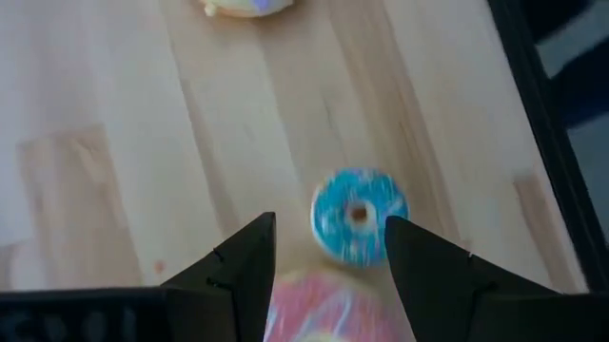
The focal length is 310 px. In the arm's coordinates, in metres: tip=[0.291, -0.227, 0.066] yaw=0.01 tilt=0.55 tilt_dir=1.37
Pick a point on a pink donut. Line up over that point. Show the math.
Pink donut: at (335, 306)
Where the gripper would land: (316, 230)
Gap right in the image ≈ 0.011 m
Gap up in the image ≈ -0.037 m
Image right, in the arm's axes = (cos(yaw), sin(yaw)) = (cos(0.01), sin(0.01)) = (1.000, 0.010)
Image up, in the arm's axes = (-sin(yaw), cos(yaw)) = (-0.010, 1.000)
Move = gap right * image right + gap up * image up = 0.011 * (1.000, 0.010) + (-0.037) * (-0.010, 1.000) = (0.011, -0.037) m
Goal = tip + move = (0.291, -0.227) + (0.011, -0.037) = (0.302, -0.264) m
Distance to move = sqrt(0.011^2 + (-0.037)^2) = 0.039 m
Lined up before the move (within 0.02 m)? 0.039 >= 0.02, so no
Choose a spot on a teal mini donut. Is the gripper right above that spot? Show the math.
Teal mini donut: at (360, 216)
Where the gripper would land: (316, 230)
Gap right in the image ≈ 0.023 m
Gap up in the image ≈ 0.007 m
Image right, in the arm's axes = (cos(yaw), sin(yaw)) = (cos(0.01), sin(0.01)) = (1.000, 0.010)
Image up, in the arm's axes = (-sin(yaw), cos(yaw)) = (-0.010, 1.000)
Move = gap right * image right + gap up * image up = 0.023 * (1.000, 0.010) + 0.007 * (-0.010, 1.000) = (0.023, 0.007) m
Goal = tip + move = (0.291, -0.227) + (0.023, 0.007) = (0.314, -0.220) m
Distance to move = sqrt(0.023^2 + 0.007^2) = 0.024 m
Lined up (within 0.02 m)? 0.024 >= 0.02, so no
